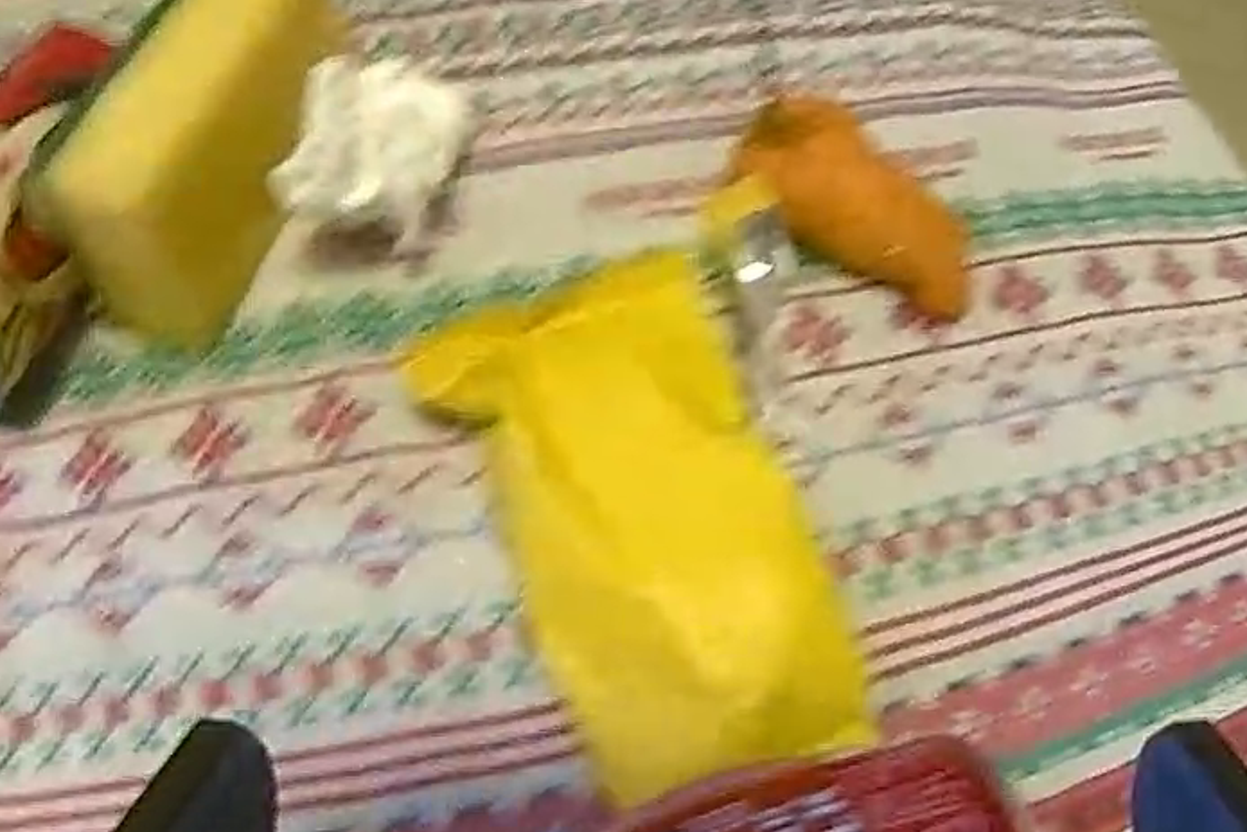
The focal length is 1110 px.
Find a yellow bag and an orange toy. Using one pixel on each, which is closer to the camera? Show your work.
Yellow bag: pixel (692, 637), depth ≈ 19.8 cm
Orange toy: pixel (852, 207), depth ≈ 25.3 cm
Depths: 19.8 < 25.3
Closer: yellow bag
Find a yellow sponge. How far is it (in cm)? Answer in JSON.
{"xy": [153, 182], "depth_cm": 19.1}
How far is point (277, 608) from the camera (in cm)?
21.0
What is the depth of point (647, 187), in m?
0.27
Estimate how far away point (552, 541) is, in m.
0.21
